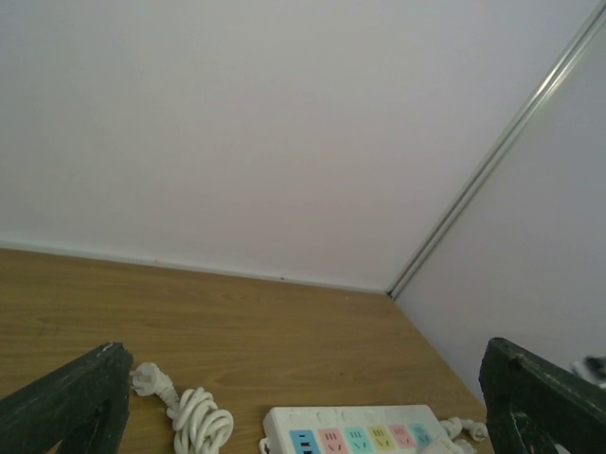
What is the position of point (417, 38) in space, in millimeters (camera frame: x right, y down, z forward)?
(193, -322, 616)

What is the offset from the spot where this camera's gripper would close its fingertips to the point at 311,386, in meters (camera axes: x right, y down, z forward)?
(0.013, 0.198, 0.457)

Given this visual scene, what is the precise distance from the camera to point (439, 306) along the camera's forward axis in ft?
3.045

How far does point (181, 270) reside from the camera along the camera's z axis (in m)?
0.629

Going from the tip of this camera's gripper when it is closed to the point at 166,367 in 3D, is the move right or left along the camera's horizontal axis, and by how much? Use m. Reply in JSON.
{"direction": "left", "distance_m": 0.167}

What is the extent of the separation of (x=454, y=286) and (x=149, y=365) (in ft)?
2.422

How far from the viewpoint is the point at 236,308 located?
0.621 metres

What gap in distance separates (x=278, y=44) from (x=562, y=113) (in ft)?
2.120

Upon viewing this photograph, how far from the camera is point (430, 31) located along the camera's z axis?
2.033ft

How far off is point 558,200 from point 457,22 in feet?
1.380

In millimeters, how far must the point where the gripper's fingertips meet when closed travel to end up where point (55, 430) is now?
54

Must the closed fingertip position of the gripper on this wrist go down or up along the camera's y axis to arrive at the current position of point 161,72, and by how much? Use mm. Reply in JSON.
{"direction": "up", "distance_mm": 240}

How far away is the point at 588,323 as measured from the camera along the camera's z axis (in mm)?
691

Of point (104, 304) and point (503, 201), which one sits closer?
point (104, 304)

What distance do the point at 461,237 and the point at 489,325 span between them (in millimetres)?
217

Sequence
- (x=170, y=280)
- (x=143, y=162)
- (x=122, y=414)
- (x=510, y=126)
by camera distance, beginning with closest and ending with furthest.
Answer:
1. (x=122, y=414)
2. (x=143, y=162)
3. (x=170, y=280)
4. (x=510, y=126)

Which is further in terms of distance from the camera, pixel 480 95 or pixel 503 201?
pixel 503 201

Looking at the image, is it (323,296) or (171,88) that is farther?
(323,296)

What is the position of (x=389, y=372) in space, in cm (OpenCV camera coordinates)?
(16.3, 26.1, 68.4)

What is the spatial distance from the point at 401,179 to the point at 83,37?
2.002 ft

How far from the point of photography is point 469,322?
864mm

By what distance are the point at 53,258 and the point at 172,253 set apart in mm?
185

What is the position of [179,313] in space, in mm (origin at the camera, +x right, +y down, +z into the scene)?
(-179, 122, 545)

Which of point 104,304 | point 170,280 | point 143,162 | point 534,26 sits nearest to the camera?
point 104,304

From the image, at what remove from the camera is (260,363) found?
1.773ft

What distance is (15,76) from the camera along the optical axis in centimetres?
41.6

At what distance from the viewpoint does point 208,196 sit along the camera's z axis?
0.618 m
